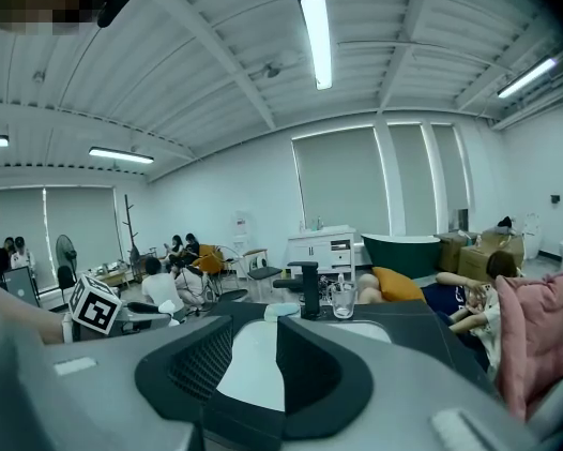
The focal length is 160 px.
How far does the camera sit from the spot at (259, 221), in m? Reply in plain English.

Maybe 3.1 m.

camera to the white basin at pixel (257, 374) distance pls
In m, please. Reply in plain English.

It's 0.3 m away.

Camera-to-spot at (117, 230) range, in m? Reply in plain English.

Looks like 2.8 m.

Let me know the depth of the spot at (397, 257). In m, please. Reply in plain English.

Around 2.0 m.

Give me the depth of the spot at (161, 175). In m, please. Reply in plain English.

3.4 m.

